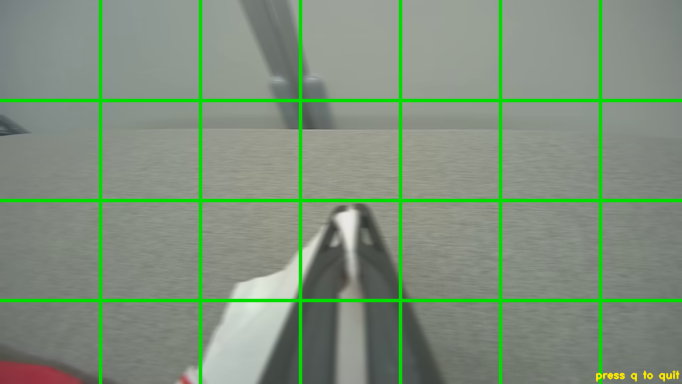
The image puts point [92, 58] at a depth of 53 centimetres.
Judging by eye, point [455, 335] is 15 centimetres from the camera.
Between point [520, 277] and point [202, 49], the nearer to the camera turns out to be point [520, 277].
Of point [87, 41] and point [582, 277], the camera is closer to point [582, 277].
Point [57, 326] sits 17 centimetres from the camera.
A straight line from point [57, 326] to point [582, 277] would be 35 centimetres long.
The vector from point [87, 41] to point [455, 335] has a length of 76 centimetres.
